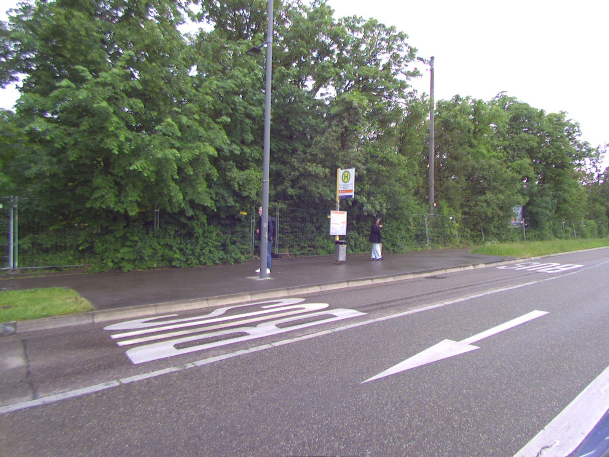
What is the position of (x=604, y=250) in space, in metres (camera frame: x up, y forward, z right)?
(-1.35, 23.88, 19.48)

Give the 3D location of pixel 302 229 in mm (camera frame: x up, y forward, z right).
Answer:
(-21, 16552, -104)

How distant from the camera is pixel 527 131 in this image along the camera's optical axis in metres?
39.0

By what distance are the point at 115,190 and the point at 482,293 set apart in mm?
9402

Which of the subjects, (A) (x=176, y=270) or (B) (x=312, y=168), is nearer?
(A) (x=176, y=270)

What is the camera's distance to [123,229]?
1147 centimetres

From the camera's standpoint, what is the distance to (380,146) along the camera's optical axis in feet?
61.2

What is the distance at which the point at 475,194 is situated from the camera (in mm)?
26827

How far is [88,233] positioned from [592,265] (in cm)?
1882

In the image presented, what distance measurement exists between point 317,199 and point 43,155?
29.8 ft

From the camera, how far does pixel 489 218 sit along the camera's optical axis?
26081 millimetres

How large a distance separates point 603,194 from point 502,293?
2052 inches

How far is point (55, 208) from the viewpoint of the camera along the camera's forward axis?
10050 millimetres

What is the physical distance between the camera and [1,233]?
10.6m

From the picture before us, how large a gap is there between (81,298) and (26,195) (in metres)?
5.24

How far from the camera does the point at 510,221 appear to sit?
2870 cm

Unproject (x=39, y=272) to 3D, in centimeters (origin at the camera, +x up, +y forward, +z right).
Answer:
(-110, 1005, -686)

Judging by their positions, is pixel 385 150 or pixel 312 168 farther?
pixel 385 150

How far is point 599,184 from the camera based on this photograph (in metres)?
50.9

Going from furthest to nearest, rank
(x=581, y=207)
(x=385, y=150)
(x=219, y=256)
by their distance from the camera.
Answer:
(x=581, y=207)
(x=385, y=150)
(x=219, y=256)

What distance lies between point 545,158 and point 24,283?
39.9 m

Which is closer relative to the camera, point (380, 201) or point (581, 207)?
point (380, 201)

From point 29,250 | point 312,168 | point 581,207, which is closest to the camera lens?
point 29,250
